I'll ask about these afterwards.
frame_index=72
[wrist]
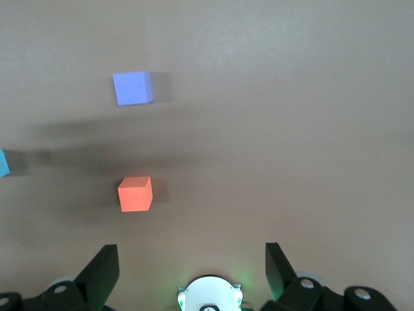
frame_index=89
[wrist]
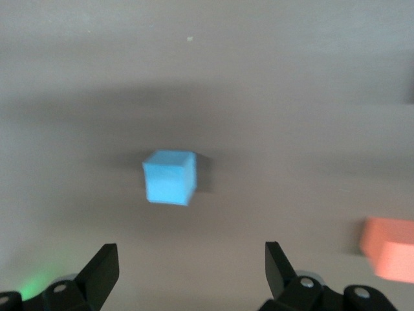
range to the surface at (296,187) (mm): 374
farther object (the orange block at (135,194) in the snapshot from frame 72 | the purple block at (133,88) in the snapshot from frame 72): orange block
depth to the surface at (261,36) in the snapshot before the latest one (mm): 506
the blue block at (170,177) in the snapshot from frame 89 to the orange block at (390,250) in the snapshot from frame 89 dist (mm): 308
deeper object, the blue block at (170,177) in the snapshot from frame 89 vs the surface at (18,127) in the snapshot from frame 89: surface at (18,127) in the snapshot from frame 89
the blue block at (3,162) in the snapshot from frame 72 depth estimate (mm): 584
